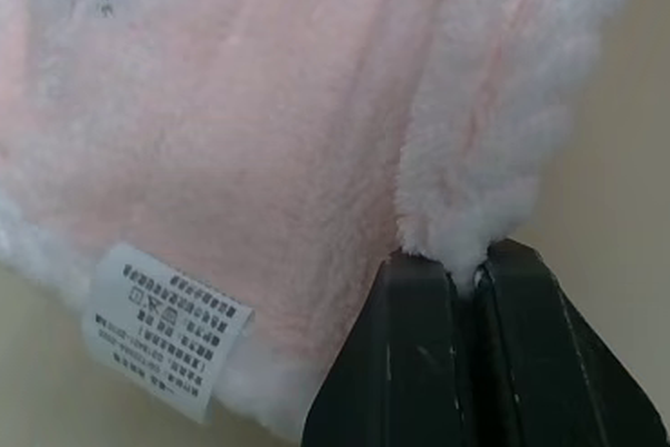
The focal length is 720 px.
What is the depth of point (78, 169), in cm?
12.7
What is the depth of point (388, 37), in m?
0.111
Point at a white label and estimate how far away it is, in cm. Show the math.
Position in the image: (169, 328)
Edges: (132, 377), (185, 276)
Apparent span = sqrt((185 - 132)^2 + (377 - 276)^2) = 114 px
Actual span: about 1.7 cm
Depth = focal length * actual span / apparent span = 720 * 1.7 / 114 = 10.7 cm
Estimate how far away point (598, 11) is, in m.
0.088
